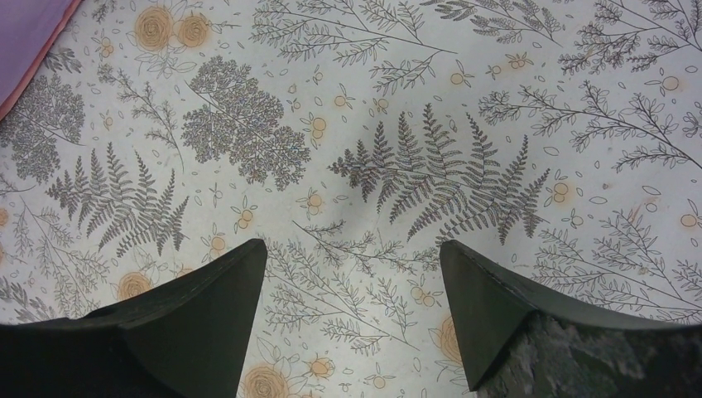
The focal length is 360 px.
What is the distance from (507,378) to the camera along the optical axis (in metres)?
0.086

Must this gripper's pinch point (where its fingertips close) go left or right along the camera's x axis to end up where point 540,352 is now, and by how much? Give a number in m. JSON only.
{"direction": "right", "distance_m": 0.038}

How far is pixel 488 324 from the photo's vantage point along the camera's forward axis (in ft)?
0.324

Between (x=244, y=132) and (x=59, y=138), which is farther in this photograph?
(x=59, y=138)

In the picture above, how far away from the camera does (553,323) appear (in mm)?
66

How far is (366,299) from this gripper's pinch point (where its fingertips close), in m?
0.140

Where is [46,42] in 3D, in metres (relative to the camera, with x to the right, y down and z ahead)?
(-0.293, -0.153, 0.338)

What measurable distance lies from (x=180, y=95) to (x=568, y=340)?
33.2 centimetres

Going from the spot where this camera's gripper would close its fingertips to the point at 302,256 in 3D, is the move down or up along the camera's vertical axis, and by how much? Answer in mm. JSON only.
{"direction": "down", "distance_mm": 24}

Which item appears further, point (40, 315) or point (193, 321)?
point (40, 315)

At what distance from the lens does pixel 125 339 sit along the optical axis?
0.198ft

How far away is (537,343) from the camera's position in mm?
72

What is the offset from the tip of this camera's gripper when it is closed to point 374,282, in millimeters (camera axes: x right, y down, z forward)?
(16, 42, 126)

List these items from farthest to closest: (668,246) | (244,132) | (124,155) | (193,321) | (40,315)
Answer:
(40,315) > (124,155) > (244,132) > (668,246) > (193,321)

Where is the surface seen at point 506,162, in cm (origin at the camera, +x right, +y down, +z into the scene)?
(10.7, -2.8, 25.3)

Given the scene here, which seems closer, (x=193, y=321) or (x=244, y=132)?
(x=193, y=321)

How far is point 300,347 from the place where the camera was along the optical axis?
0.290 meters

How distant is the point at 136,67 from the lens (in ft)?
1.041

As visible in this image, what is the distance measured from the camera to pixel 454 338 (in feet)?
0.865

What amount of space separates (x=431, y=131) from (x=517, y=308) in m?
0.199

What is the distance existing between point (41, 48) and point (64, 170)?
119 mm

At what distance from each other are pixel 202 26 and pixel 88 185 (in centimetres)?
18.2

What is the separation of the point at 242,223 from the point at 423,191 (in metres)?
0.151

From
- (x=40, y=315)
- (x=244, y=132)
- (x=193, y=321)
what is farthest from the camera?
(x=40, y=315)

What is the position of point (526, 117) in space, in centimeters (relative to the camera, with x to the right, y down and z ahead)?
(12.0, -6.0, 24.9)

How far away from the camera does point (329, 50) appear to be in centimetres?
27.9

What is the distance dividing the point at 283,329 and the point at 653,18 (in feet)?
1.126
